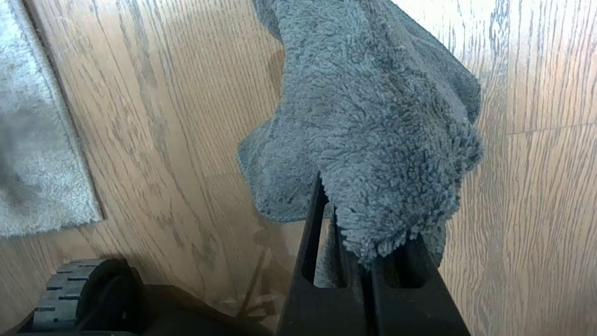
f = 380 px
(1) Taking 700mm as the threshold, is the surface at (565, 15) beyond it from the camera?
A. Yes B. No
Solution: B.
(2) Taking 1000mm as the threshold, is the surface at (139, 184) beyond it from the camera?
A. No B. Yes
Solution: A.
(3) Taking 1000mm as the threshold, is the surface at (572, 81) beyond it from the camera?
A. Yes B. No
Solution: B.
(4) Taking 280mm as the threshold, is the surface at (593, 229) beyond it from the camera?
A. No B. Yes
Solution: B.
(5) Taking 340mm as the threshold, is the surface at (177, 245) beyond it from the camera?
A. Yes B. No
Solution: A.
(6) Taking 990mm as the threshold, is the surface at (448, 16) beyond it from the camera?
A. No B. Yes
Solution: A.
